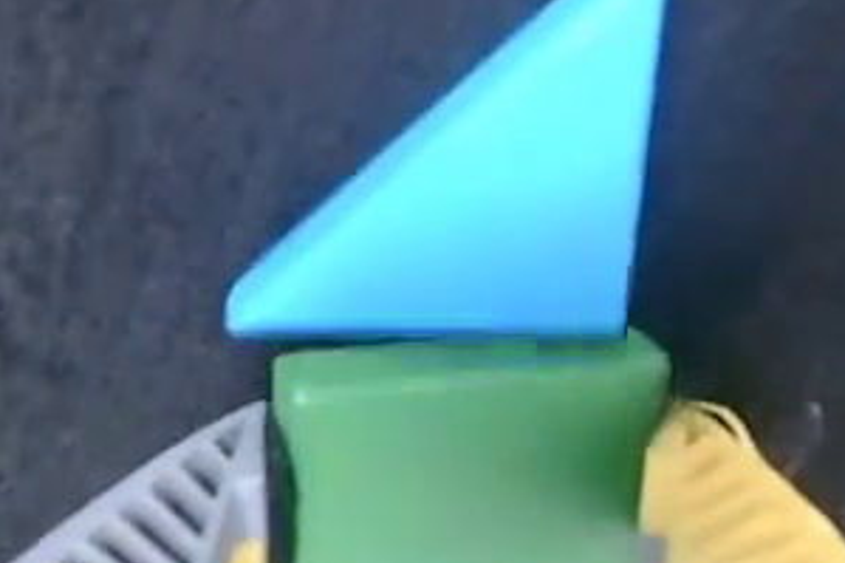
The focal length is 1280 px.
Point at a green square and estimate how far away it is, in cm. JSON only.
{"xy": [467, 471], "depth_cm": 10.9}
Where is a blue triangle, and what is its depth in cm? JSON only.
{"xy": [493, 224], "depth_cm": 10.3}
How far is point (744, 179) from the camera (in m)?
0.10
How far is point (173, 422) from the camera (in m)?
0.11
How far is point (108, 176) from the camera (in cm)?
10.1
